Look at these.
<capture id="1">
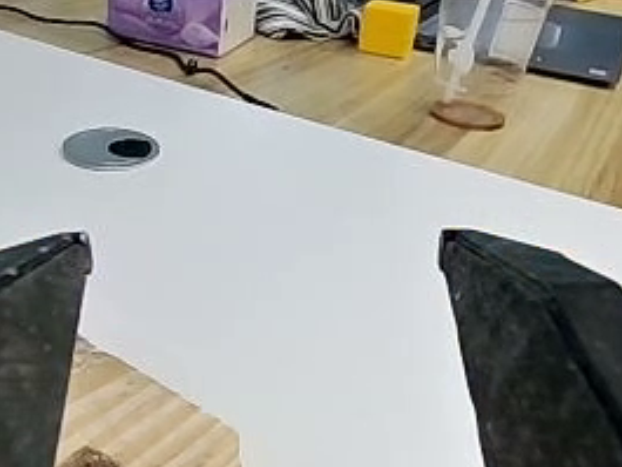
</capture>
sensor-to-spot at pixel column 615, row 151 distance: 55.3 centimeters
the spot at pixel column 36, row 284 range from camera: 8.2 centimeters
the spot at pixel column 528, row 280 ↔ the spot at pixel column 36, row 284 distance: 5.6 centimeters
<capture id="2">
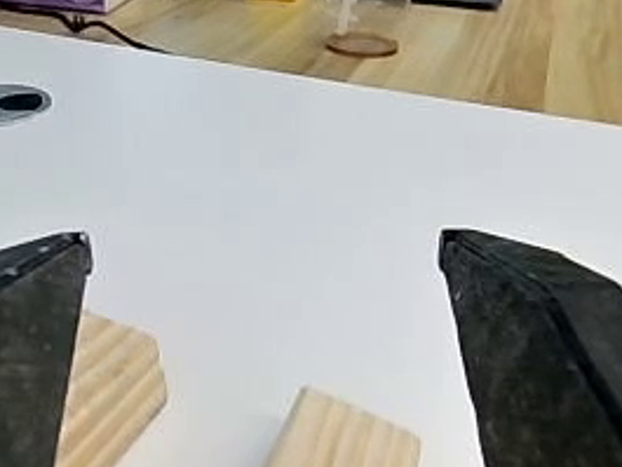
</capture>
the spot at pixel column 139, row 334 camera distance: 21.2 centimeters
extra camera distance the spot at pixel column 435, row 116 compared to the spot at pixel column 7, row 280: 37.7 centimeters
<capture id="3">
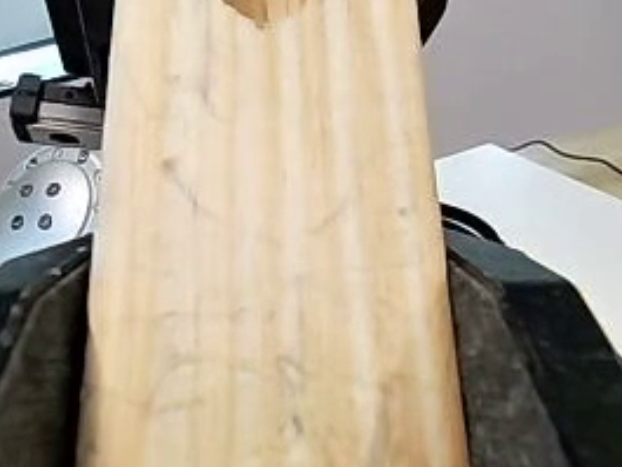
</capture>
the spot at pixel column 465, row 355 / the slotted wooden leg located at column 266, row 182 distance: 2.9 centimeters
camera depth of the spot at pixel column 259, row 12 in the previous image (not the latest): 70.1 centimeters
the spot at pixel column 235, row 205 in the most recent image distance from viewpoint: 8.1 centimeters
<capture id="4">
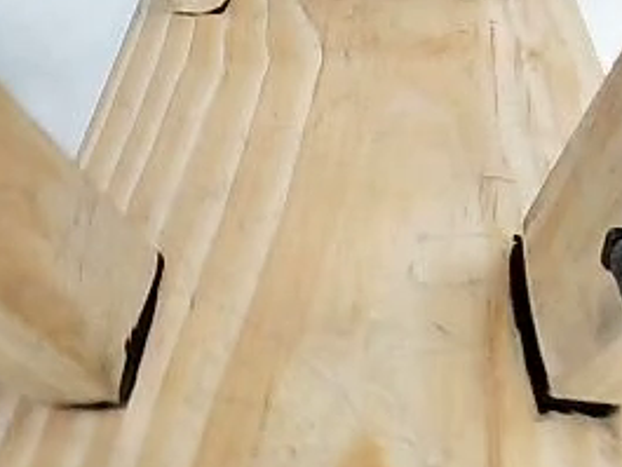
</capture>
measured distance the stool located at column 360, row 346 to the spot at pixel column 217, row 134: 8.3 centimeters
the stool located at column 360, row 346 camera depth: 15.9 centimeters
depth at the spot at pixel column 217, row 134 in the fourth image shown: 20.9 centimeters
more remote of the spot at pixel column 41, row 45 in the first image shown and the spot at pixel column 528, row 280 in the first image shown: the spot at pixel column 41, row 45 in the first image shown
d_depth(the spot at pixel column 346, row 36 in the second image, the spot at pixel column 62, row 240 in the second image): 52.4 centimeters
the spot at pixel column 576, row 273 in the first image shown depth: 8.0 centimeters
